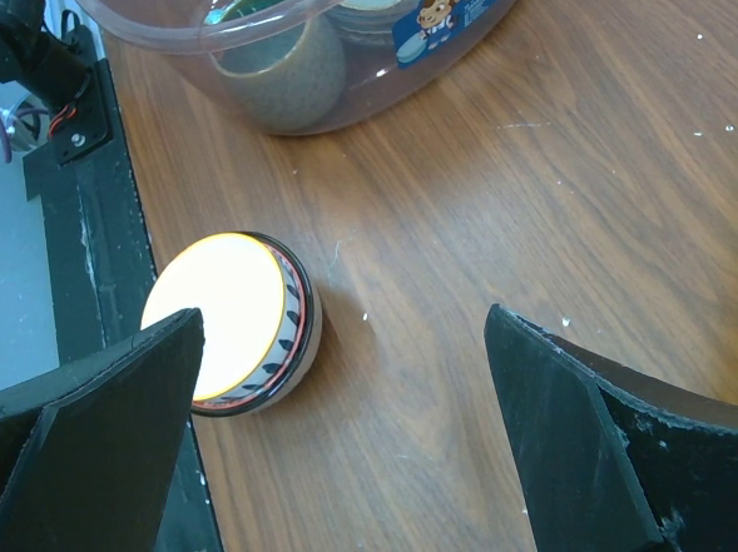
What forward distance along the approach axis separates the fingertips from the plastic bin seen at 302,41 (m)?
Approx. 0.238 m.
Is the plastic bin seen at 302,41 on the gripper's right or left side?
Should be left.
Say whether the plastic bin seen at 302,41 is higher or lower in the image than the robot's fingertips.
The plastic bin seen at 302,41 is higher in the image.
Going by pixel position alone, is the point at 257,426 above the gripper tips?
No.
